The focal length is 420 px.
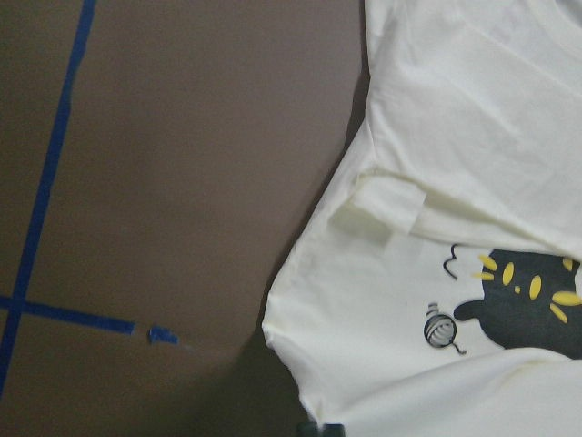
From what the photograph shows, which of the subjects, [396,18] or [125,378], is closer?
[125,378]

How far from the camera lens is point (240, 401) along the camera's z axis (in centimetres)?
35.5

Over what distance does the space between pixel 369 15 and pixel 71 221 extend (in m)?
0.303

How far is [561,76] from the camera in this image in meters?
0.386

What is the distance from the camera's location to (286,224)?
0.360 meters

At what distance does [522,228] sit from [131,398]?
1.206 feet

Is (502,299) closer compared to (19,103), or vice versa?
(19,103)

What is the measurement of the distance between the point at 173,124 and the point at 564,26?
14.30 inches

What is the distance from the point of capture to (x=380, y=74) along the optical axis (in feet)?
1.209

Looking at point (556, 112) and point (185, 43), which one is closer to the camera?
point (185, 43)

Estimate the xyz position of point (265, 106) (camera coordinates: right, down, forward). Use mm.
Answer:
(-21, -97, 357)

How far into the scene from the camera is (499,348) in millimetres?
378

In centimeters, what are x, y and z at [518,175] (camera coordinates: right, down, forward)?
(20.6, -4.1, 38.3)

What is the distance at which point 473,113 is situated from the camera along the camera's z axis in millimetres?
374

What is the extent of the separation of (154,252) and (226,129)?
0.117 metres

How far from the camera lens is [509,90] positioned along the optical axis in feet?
1.247

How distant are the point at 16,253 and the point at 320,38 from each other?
303 mm

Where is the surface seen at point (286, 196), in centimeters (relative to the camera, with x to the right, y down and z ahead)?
(-0.4, -2.1, 36.0)

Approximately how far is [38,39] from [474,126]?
1.206 feet

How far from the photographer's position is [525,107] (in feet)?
1.251

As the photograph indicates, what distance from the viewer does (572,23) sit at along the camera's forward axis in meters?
0.387
